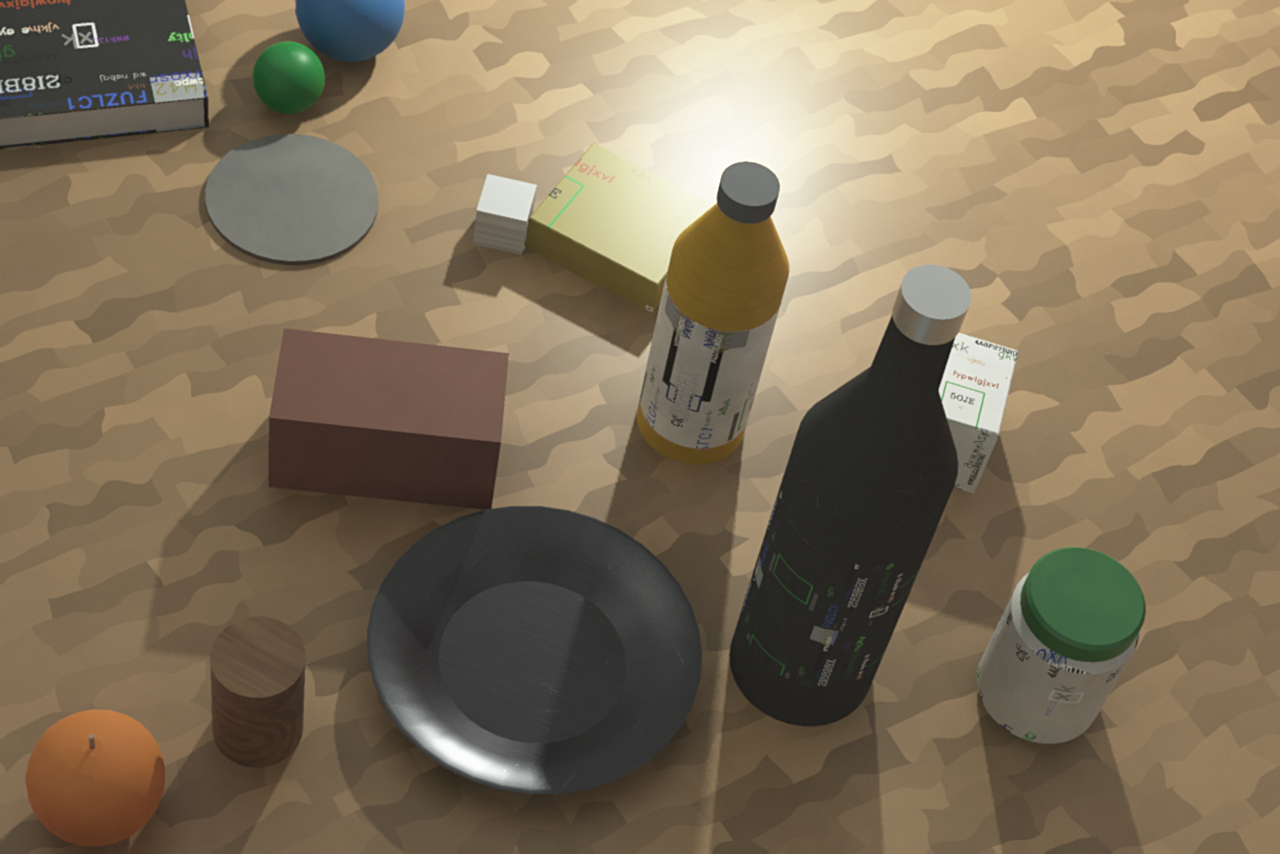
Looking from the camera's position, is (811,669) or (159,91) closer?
(811,669)

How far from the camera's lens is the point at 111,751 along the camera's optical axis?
105.2cm

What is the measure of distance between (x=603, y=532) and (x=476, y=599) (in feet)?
0.249

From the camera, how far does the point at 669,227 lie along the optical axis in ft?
4.380

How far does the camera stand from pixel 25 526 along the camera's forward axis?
3.892ft

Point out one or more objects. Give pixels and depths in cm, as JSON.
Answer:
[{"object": "bottle", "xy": [853, 518], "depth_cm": 103.2}]

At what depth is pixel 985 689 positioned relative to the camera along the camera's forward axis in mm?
1186

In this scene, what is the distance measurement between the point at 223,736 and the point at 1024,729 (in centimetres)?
40.4

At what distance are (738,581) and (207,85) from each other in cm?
45.8

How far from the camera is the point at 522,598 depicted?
3.923 ft

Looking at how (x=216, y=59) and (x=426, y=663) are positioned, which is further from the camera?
(x=216, y=59)

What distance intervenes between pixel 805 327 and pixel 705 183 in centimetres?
12.2

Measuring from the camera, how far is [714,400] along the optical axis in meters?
1.222

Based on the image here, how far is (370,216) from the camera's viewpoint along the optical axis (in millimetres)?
1340

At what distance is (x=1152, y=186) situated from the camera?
1.448 metres

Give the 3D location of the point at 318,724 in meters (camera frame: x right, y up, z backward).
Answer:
(-0.160, -0.148, -1.140)

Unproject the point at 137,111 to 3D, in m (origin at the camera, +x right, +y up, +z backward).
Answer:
(-0.295, 0.185, -1.347)

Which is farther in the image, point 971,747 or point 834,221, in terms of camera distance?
point 834,221
